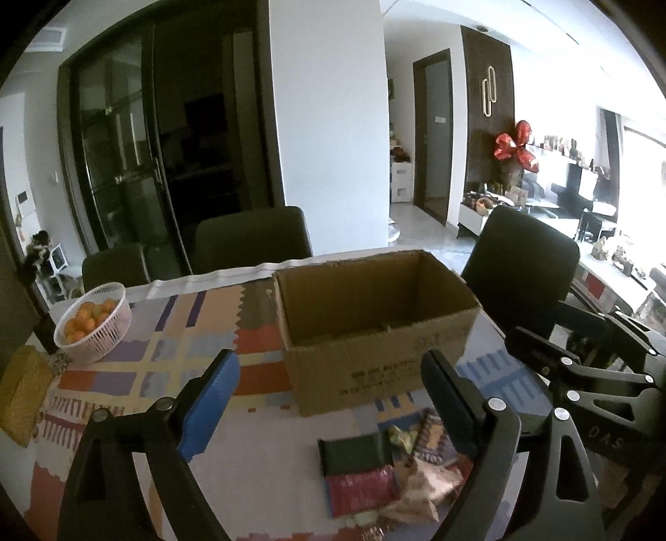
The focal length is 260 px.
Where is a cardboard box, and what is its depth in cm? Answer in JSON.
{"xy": [359, 323], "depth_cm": 42.9}
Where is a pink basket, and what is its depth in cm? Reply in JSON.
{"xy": [116, 333], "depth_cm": 42.8}
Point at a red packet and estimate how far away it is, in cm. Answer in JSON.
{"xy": [357, 492], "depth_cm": 21.1}
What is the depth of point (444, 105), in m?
2.37
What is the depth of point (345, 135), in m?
1.20
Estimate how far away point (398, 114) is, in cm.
322.7
